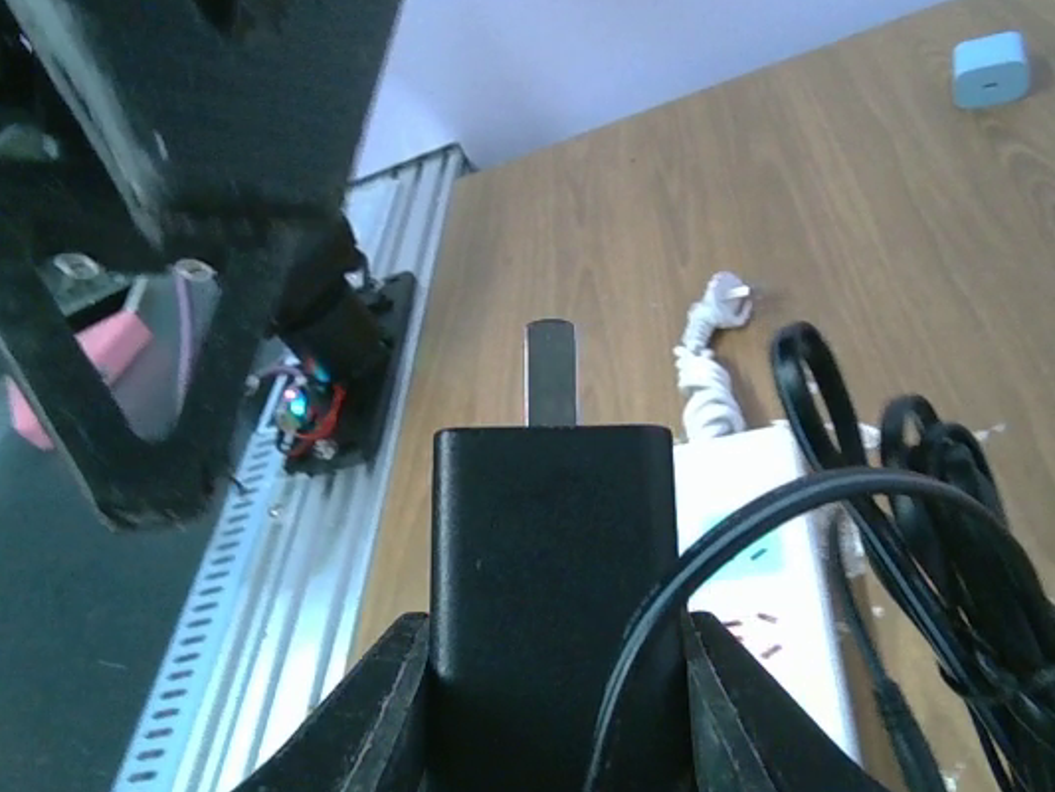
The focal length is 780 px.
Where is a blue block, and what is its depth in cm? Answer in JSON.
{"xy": [990, 64], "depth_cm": 48.9}
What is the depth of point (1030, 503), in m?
0.318
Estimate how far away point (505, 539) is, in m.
0.077
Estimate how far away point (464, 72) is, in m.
0.734
